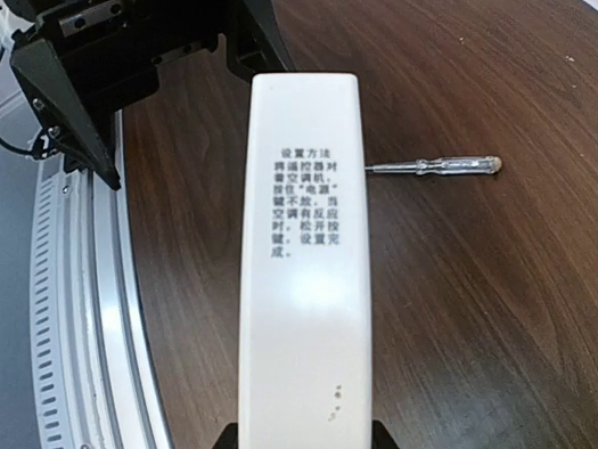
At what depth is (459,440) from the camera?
20.5 cm

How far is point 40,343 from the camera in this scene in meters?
0.290

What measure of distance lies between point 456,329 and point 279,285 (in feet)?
0.669

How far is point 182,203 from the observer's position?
13.41 inches

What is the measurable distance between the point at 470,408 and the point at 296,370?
19.8cm

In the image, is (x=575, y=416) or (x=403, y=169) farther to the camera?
(x=403, y=169)

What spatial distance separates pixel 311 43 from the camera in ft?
1.421

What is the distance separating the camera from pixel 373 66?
0.392 m

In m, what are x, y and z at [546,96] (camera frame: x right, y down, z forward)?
(0.259, -0.136, 0.334)

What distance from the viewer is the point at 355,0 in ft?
1.560

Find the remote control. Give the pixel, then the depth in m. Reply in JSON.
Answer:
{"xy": [303, 272], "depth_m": 0.082}

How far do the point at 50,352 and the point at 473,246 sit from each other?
0.366 meters

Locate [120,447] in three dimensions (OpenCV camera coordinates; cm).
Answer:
(-13.5, 16.7, 23.6)

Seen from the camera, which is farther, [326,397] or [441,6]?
[441,6]

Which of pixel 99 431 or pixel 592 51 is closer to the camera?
pixel 99 431

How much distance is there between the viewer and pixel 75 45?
158 mm

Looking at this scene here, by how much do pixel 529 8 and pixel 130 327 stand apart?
2.037ft

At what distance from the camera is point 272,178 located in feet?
0.292
